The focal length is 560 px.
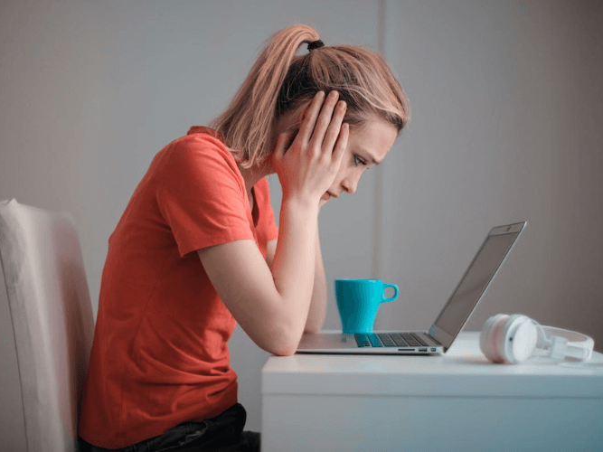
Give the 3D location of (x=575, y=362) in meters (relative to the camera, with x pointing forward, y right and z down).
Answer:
(0.73, 0.36, 0.18)

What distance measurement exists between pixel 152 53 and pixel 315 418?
1.63 meters

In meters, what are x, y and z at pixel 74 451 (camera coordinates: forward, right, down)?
(0.82, -0.34, 0.33)

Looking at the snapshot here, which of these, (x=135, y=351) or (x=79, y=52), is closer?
(x=135, y=351)

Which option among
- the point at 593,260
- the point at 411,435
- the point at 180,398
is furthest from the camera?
the point at 593,260

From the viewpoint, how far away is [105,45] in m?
1.93

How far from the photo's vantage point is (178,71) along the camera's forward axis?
1.94m

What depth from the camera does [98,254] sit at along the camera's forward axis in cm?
193

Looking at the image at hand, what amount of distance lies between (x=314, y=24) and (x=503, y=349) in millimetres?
1539

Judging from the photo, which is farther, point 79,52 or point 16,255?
point 79,52

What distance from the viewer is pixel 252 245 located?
0.81 meters

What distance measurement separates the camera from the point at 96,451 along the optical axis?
836 millimetres

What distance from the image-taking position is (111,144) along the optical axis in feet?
6.32

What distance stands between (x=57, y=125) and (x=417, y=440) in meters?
1.72

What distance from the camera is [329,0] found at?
1.95 meters

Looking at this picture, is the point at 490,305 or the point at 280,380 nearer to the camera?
the point at 280,380

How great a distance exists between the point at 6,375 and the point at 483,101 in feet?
6.13

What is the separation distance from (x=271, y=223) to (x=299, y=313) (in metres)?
0.48

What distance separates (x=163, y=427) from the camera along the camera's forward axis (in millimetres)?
825

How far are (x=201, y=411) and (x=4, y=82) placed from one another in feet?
5.11

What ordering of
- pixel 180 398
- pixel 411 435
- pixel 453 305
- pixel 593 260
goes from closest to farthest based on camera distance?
pixel 411 435, pixel 180 398, pixel 453 305, pixel 593 260

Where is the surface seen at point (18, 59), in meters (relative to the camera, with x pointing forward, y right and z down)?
(1.90, -0.97, -0.57)

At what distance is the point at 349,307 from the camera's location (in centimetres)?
105
